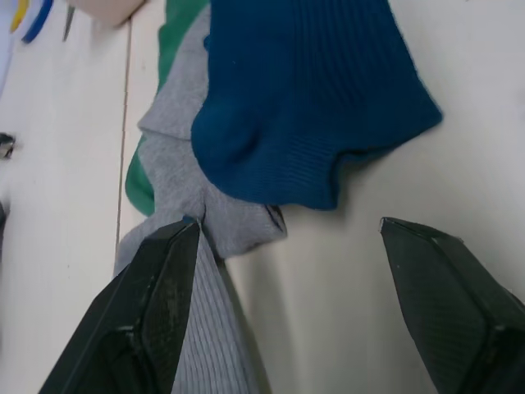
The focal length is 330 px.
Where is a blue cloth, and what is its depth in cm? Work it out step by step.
Position in the image: (316, 86)
Endpoints: (203, 104), (435, 104)
Apparent size = 435 - 203 = 232 px
True size ≈ 9.1 cm
Distance = focal length * true size / apparent size = 330 * 9.1 / 232 = 12.9 cm
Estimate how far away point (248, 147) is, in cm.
13.2
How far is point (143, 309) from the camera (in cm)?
5.7
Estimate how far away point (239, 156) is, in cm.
13.5
